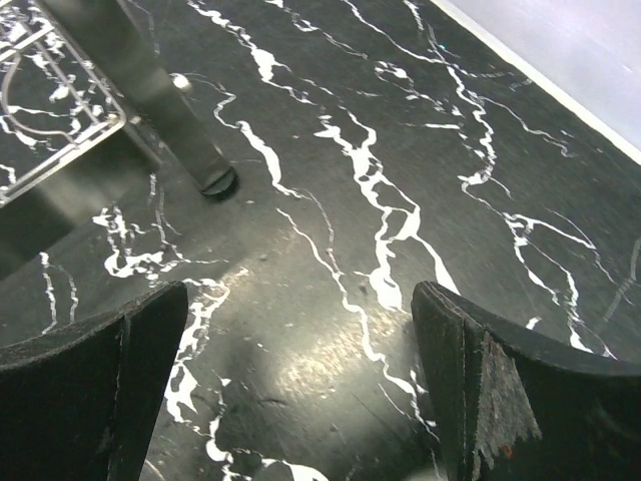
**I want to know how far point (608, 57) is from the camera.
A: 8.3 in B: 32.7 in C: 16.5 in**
A: 8.3 in

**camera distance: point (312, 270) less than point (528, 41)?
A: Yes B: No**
A: Yes

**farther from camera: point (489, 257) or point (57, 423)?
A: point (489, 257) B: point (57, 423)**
A: point (489, 257)

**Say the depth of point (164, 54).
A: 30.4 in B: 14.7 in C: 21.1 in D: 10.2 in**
D: 10.2 in

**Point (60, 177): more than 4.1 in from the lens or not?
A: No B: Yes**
B: Yes

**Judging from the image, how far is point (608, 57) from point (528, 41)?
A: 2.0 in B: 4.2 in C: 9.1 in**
A: 2.0 in

